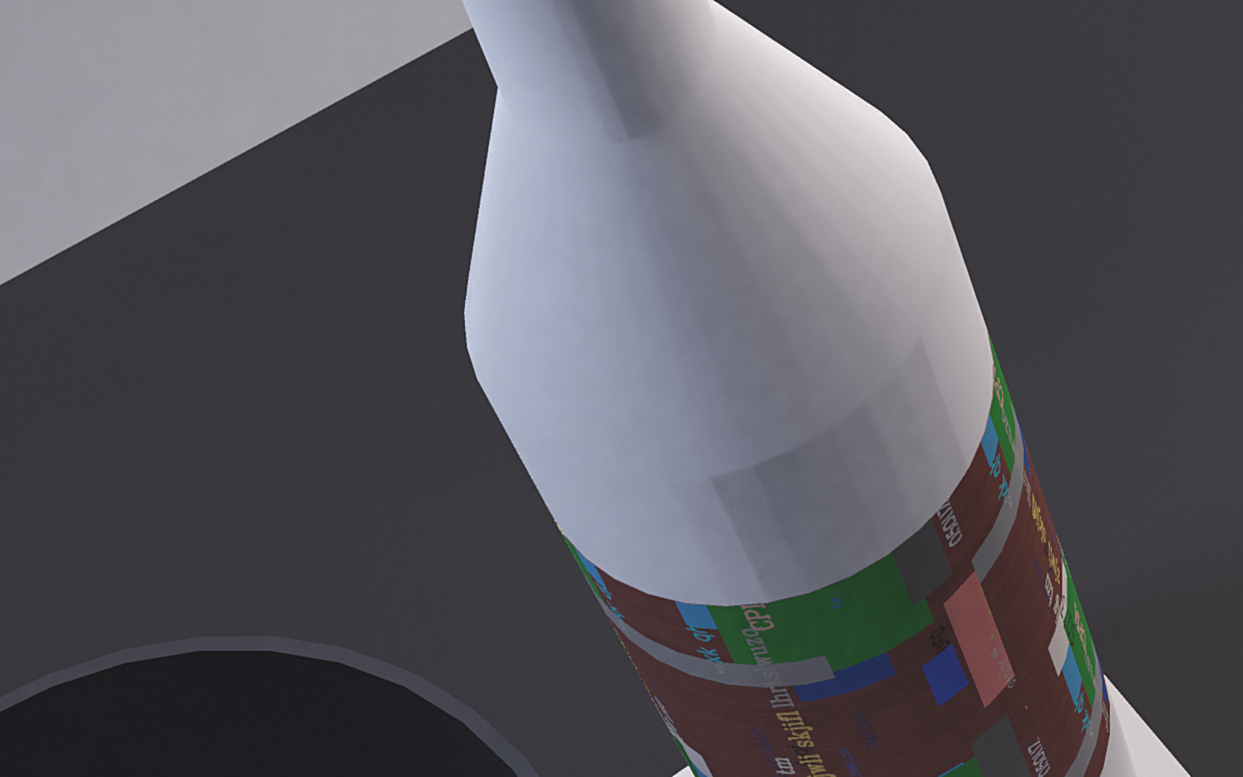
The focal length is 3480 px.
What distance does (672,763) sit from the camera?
0.704 metres

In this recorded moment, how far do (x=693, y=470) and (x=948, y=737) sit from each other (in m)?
0.095

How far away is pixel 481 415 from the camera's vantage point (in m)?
0.769

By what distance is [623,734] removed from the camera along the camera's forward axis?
0.711 meters

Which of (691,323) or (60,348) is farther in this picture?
(60,348)

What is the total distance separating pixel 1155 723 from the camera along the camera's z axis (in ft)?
2.227

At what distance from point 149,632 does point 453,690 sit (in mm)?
75

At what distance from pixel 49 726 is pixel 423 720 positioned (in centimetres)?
7.3

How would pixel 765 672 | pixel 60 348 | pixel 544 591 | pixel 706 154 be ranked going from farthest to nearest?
pixel 60 348, pixel 544 591, pixel 765 672, pixel 706 154

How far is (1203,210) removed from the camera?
0.746 m

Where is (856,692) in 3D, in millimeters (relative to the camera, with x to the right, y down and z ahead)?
(38, 49, 558)

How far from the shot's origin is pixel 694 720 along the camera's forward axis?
580 millimetres

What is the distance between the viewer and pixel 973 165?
30.33 inches

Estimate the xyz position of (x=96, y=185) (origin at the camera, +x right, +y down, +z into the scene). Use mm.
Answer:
(-328, -126, 2173)

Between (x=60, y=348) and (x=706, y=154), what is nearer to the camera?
(x=706, y=154)

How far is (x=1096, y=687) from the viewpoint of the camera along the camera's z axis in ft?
2.040

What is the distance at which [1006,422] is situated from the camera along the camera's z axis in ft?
1.822

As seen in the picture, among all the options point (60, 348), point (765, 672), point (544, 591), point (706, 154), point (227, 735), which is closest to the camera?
point (706, 154)

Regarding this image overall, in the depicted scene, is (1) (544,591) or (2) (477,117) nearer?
(1) (544,591)

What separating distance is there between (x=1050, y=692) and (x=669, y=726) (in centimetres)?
6.6

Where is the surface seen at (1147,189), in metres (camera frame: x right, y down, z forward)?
(0.114, -0.043, 0.753)

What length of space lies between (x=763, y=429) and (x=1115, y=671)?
0.675ft

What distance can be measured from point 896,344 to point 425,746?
0.163 metres
